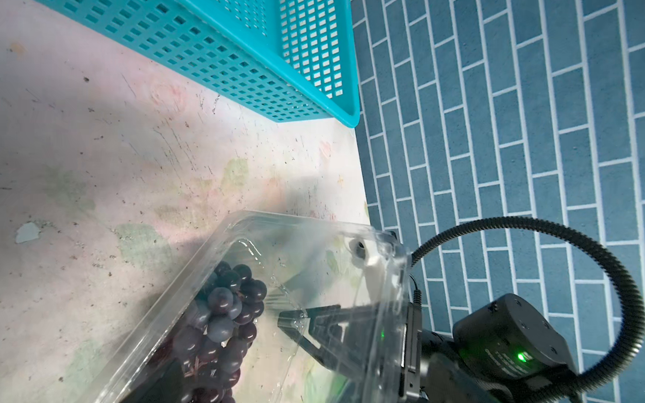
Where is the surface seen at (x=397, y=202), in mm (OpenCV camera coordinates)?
(182, 5, 627)

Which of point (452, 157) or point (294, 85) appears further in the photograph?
point (452, 157)

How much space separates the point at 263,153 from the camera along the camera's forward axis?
316mm

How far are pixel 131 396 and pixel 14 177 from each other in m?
0.159

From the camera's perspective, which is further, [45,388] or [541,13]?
[541,13]

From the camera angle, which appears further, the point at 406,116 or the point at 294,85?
the point at 406,116

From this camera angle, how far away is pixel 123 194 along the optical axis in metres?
0.179

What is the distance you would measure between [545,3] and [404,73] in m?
0.230

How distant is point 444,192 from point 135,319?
58.1cm

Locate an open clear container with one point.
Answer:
(304,234)

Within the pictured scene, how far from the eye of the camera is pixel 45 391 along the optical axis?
0.128m

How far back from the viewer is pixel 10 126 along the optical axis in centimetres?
13.7

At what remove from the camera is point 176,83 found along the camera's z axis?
0.757 feet

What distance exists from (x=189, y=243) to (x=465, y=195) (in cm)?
54.3

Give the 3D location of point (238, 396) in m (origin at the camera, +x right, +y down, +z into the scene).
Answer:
(-0.085, 0.185, 0.233)

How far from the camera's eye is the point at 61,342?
13.7 cm

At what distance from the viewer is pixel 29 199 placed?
0.452ft

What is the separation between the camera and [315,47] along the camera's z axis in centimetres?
34.9
